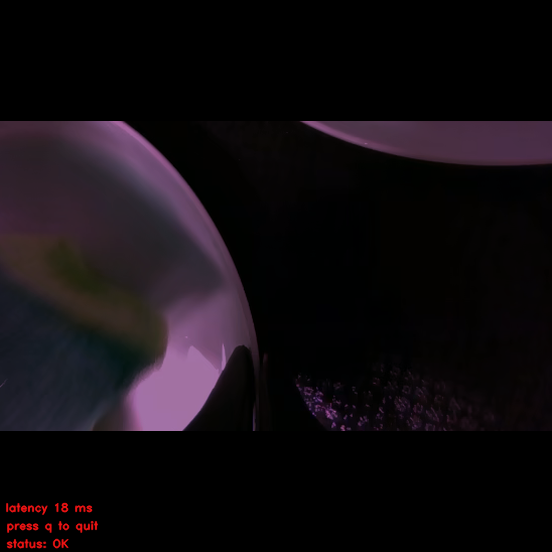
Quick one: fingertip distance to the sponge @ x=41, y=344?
Approx. 8.0 cm
